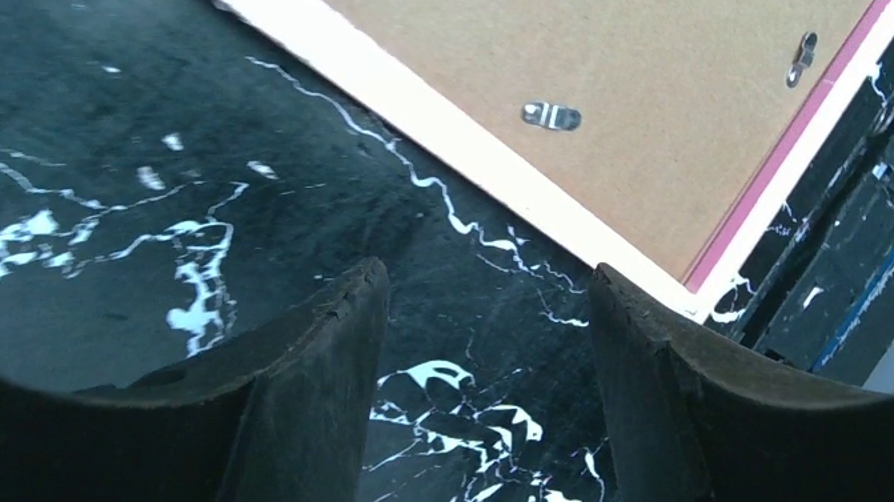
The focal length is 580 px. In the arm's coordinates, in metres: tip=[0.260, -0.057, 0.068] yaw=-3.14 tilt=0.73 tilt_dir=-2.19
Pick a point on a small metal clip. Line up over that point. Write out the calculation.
Small metal clip: pixel (805, 57)
Where the gripper would land: (415, 214)
Error right in the picture ≈ 0.171 m
Error up in the picture ≈ 0.049 m
Picture right, in the arm's axes = (cos(yaw), sin(yaw)) = (cos(-3.14), sin(-3.14)) = (-1.000, -0.002)
Picture up, in the arm's axes = (-sin(yaw), cos(yaw)) = (0.002, -1.000)
Move = error right · picture right + error up · picture up = 0.171 · (-1.000, -0.002) + 0.049 · (0.002, -1.000) = (-0.171, -0.049) m
Goal = tip + move = (0.260, -0.057) + (-0.171, -0.049) = (0.089, -0.106) m
Distance to move = √((-0.171)² + (-0.049)²) = 0.178 m
Lined up to begin with (within 0.02 m)? 0.178 ≥ 0.02, so no
